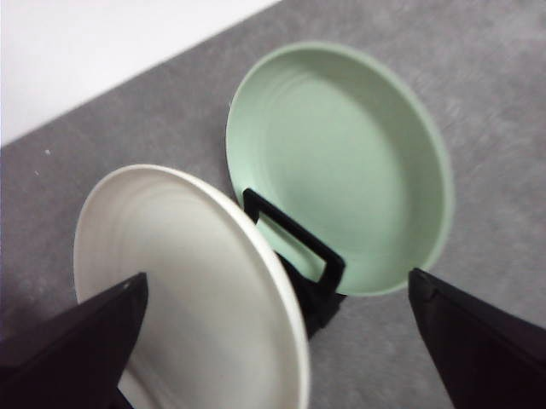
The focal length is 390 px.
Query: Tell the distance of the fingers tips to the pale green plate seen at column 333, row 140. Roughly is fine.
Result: Measured from the fingertips, the pale green plate seen at column 333, row 140 is 20 cm away.
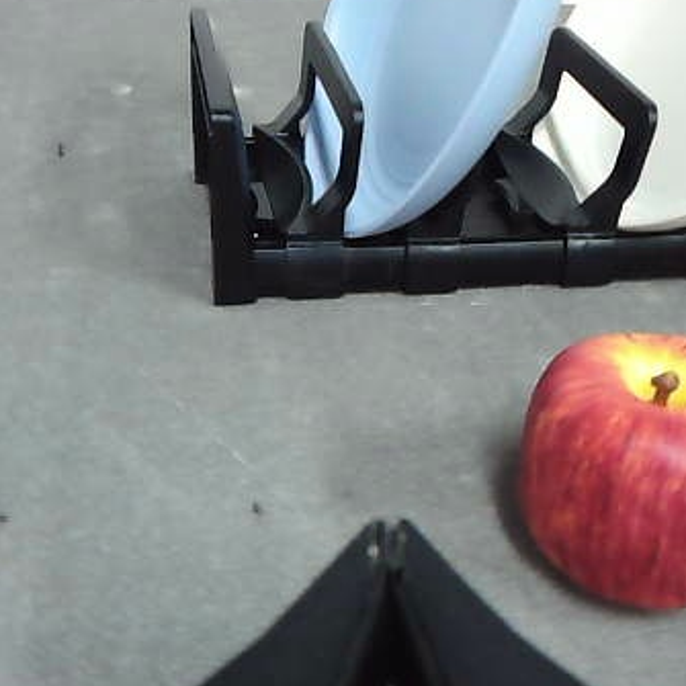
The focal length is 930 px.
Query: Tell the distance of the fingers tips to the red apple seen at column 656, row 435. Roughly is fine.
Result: Measured from the fingertips, the red apple seen at column 656, row 435 is 12 cm away.
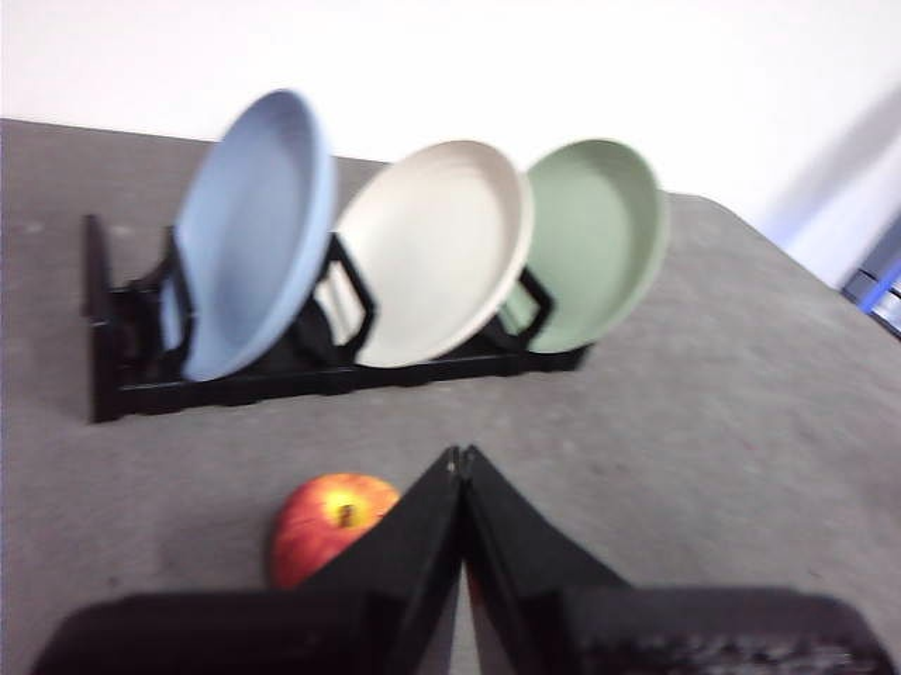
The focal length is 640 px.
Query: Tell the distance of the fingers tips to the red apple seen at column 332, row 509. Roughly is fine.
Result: Measured from the fingertips, the red apple seen at column 332, row 509 is 22 cm away.
